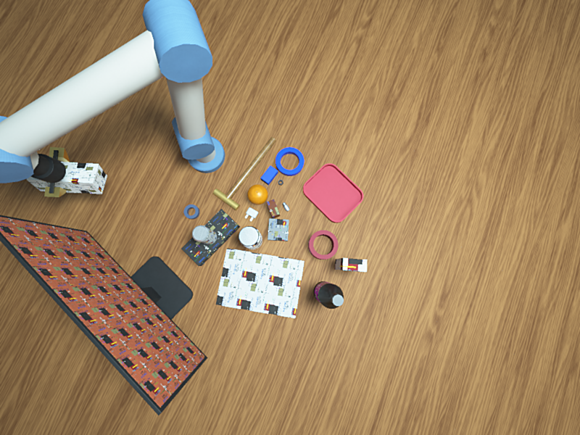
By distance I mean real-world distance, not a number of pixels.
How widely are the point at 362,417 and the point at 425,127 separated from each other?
1.132 meters

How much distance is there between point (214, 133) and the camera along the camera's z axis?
120.5 cm

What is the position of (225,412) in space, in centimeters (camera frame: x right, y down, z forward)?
(-22.6, 67.9, 103.5)

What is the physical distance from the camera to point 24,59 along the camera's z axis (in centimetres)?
124.2

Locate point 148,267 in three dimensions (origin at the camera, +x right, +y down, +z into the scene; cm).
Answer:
(-52.6, 18.7, 110.1)

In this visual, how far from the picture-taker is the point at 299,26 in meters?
1.294

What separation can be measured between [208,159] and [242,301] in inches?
21.62

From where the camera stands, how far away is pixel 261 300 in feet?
3.608

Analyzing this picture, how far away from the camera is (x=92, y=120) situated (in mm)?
1203

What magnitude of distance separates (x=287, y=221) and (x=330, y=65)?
70.1 centimetres

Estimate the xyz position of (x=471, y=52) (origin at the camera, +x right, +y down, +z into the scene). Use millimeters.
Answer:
(789, -717, 1290)

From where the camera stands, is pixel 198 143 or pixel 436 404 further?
pixel 436 404

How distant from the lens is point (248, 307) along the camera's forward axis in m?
1.094

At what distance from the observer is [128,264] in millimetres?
1112

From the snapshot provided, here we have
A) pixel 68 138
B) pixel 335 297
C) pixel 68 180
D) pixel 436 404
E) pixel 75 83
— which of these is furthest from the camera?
pixel 68 138

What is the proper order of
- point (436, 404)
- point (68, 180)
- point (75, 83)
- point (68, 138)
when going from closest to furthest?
point (75, 83)
point (68, 180)
point (436, 404)
point (68, 138)

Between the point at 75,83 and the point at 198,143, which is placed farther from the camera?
the point at 198,143

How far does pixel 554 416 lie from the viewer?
3.460 ft

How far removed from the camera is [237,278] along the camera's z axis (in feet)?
3.646

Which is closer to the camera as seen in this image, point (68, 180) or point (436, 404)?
point (68, 180)

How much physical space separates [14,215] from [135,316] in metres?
0.758

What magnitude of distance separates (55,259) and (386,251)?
1032 mm

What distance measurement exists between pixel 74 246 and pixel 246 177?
1.943ft
